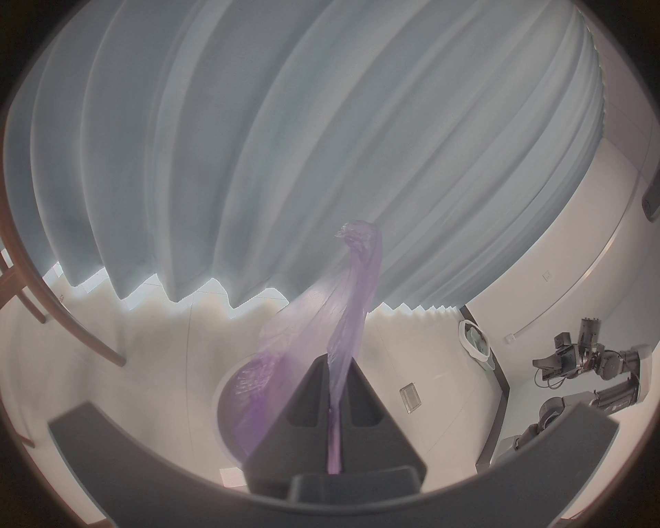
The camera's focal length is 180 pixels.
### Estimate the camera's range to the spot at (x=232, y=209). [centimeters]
The camera is 32.0 centimeters from the spot at (x=232, y=209).

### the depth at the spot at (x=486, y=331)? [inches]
50.4 inches.

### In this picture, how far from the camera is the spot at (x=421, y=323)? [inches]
41.1 inches.

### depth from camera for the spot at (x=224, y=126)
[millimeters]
The camera is 199 millimeters from the spot at (x=224, y=126).

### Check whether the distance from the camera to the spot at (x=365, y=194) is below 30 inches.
yep

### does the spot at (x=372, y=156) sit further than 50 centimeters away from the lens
nope

